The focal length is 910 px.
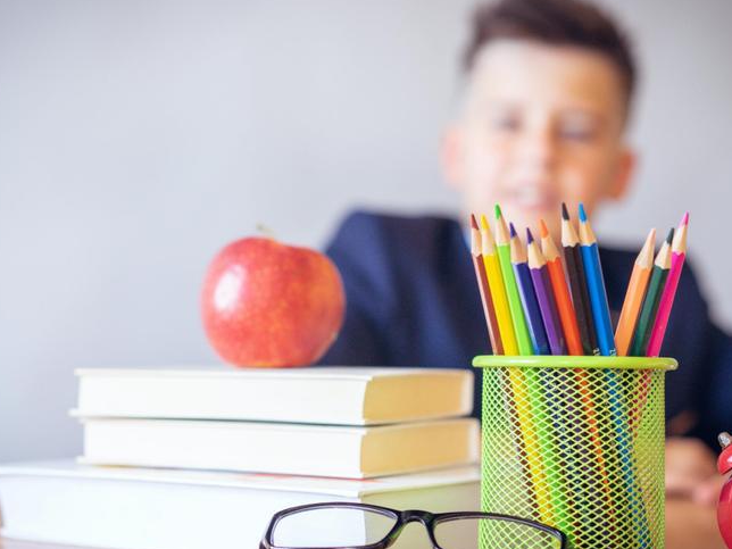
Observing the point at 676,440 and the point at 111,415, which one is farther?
the point at 676,440

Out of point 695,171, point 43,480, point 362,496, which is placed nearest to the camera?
point 362,496

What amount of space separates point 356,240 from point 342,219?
0.19 ft

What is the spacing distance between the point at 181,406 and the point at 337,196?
31.2 inches

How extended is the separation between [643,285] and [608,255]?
915 millimetres

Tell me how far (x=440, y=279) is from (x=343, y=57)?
1.13 ft

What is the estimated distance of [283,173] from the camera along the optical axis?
1274mm

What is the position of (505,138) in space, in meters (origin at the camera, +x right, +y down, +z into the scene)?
(0.21, -0.20, 1.35)

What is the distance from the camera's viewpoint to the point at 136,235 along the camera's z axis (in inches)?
47.6

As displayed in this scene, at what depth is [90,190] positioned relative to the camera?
47.0 inches

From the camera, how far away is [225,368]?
557mm

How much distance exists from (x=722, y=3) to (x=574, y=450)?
125 cm

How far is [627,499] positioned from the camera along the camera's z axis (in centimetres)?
40

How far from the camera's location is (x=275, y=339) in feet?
1.95

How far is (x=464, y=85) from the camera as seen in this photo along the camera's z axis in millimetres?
1362

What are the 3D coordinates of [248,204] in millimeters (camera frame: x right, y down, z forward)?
(-162, -97, 1257)

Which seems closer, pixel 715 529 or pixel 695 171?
pixel 715 529

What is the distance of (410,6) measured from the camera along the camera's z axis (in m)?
1.34

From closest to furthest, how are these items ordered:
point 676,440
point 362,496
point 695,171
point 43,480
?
point 362,496, point 43,480, point 676,440, point 695,171

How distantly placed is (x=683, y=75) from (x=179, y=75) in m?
0.78

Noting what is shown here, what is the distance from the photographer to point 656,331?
0.42 metres

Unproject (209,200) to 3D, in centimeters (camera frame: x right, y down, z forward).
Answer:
(-21, -10, 124)

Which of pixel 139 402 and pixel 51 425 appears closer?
pixel 139 402
